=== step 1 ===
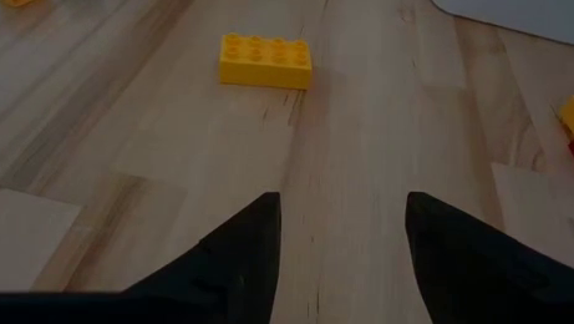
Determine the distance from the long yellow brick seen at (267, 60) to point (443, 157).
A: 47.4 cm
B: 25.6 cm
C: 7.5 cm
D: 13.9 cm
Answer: D
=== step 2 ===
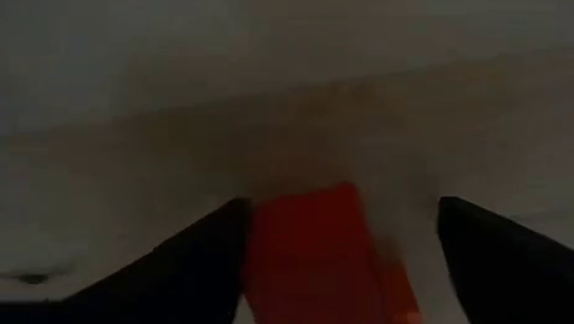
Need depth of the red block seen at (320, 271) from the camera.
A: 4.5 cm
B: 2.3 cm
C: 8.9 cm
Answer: C
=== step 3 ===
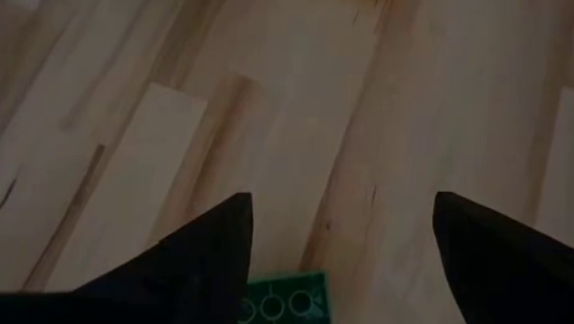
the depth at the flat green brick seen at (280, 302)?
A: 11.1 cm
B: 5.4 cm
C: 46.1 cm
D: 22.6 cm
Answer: D
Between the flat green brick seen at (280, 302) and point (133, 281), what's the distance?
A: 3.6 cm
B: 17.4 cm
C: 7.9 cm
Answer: B
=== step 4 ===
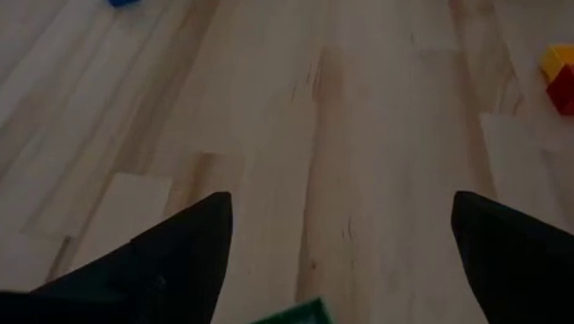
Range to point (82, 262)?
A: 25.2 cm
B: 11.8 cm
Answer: A
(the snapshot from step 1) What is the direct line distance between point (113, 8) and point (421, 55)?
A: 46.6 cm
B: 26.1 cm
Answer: B
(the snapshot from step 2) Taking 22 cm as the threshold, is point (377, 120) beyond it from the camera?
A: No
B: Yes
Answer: A
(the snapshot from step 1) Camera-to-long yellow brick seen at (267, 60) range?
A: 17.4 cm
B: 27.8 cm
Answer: B
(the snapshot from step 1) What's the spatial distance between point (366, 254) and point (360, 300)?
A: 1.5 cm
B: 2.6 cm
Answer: B
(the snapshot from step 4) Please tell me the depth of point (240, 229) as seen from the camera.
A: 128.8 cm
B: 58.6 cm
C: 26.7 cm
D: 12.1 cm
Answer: C
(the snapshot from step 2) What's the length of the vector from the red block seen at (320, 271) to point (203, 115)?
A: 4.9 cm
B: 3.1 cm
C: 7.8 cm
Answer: A
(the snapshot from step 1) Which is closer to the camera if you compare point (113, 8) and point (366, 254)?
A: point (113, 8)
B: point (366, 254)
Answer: B
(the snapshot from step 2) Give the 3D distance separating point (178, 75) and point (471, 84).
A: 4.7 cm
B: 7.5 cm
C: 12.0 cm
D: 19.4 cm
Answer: B
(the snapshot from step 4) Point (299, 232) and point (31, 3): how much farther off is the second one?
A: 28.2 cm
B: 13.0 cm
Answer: B
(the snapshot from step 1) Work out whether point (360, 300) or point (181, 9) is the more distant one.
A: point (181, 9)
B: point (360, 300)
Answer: A
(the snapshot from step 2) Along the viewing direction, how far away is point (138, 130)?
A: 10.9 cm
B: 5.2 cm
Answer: A
